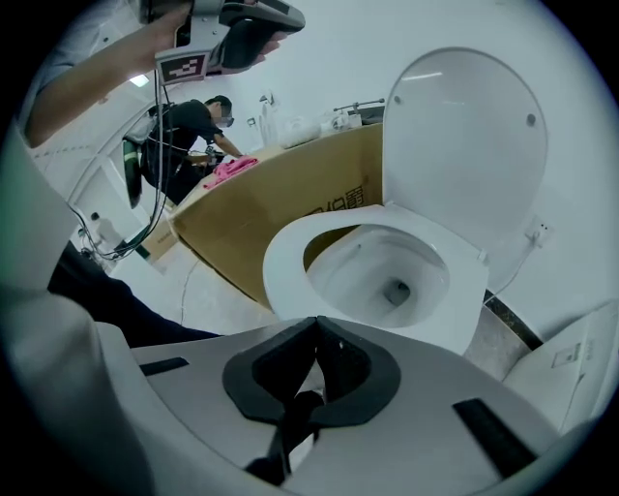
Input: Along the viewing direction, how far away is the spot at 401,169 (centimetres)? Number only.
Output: 31.4
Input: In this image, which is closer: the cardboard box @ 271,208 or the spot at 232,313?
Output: cardboard box @ 271,208
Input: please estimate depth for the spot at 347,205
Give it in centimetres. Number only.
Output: 51.3
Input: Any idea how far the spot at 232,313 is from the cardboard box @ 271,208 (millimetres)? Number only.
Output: 792
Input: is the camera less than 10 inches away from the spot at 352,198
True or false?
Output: false
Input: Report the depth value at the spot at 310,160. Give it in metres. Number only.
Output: 0.369
